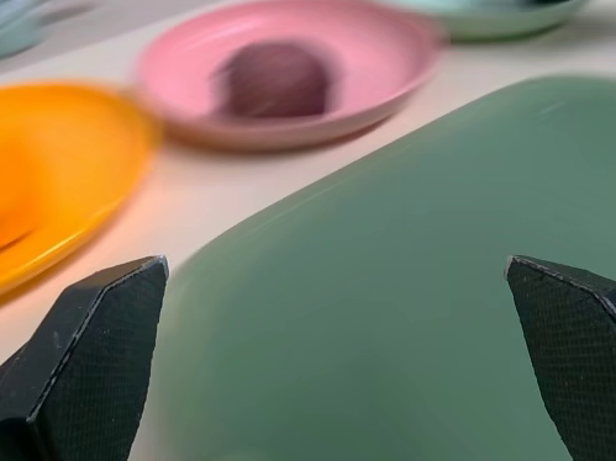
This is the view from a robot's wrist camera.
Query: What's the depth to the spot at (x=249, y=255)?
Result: 20.9 centimeters or so.
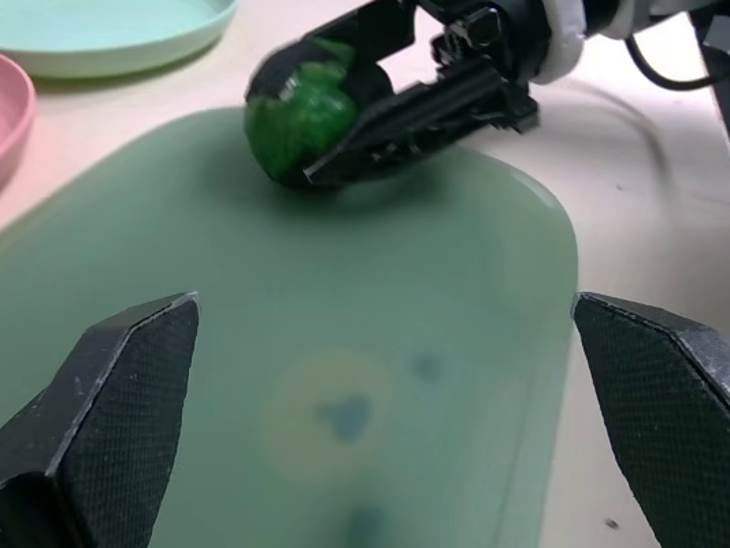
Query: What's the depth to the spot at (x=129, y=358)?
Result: 7.2 centimeters or so.
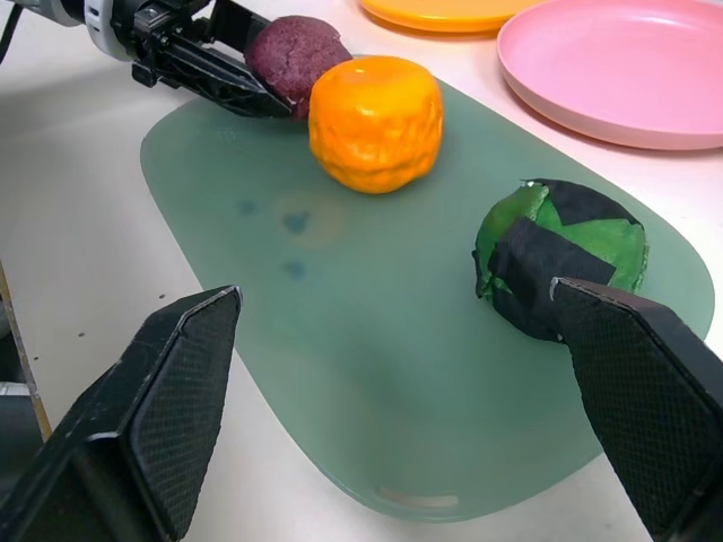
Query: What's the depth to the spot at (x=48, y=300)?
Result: 21.2 centimeters or so.
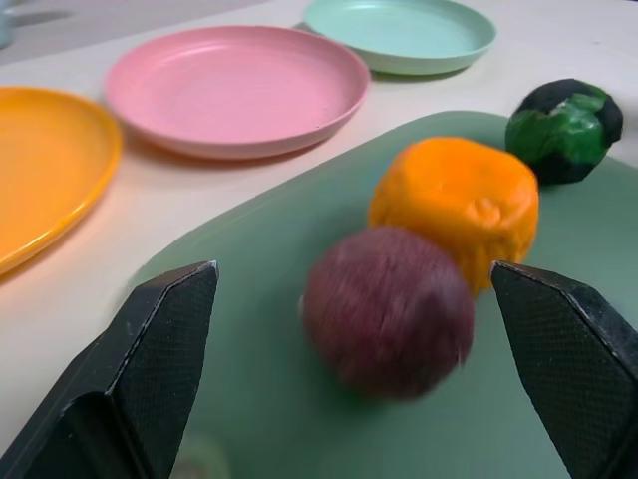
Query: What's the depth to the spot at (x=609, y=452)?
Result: 6.1 centimeters or so.
